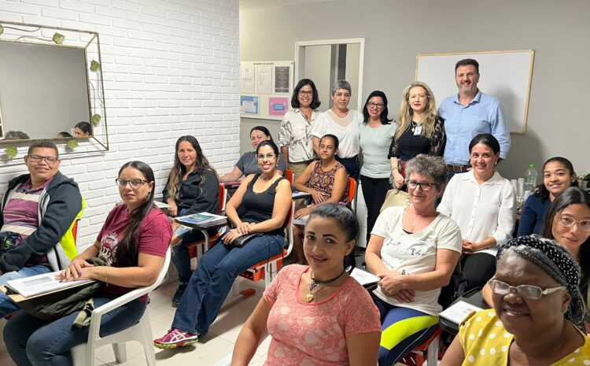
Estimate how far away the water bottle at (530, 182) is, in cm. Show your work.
Endpoints: (530, 164), (526, 199)
Real size: about 30.8 cm
Size in pixels = sqrt((530 - 526)^2 + (199 - 164)^2) = 35 px
Focal length: about 420 px
Distance from the camera = focal length * real size / size in pixels = 420 * 30.8 / 35 = 369.6 cm
